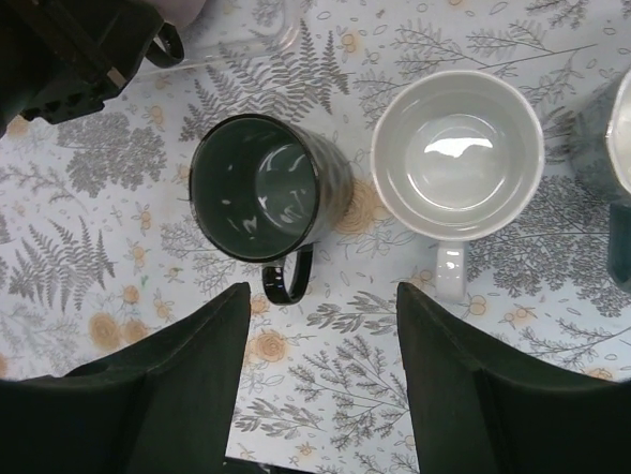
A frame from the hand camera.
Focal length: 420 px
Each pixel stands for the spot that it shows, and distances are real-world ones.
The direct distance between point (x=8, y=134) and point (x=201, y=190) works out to 30.7 centimeters.
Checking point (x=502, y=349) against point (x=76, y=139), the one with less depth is point (x=502, y=349).
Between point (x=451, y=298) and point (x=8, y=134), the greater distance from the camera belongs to point (x=8, y=134).
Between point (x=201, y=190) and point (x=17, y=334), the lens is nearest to point (x=201, y=190).
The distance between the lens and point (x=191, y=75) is 36.0 centimeters.
